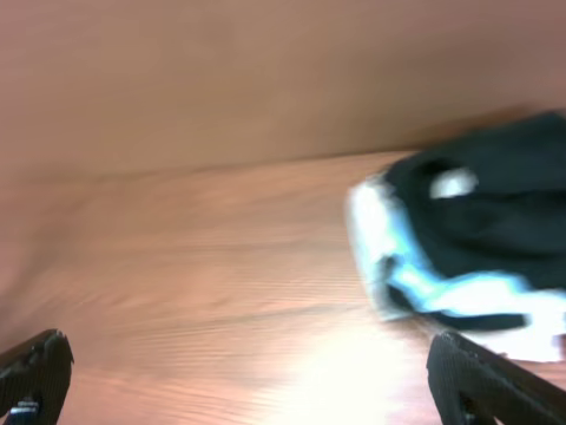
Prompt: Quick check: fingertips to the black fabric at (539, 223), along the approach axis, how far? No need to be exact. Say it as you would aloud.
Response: Two hundred forty-four millimetres

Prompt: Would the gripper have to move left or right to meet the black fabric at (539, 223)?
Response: Right

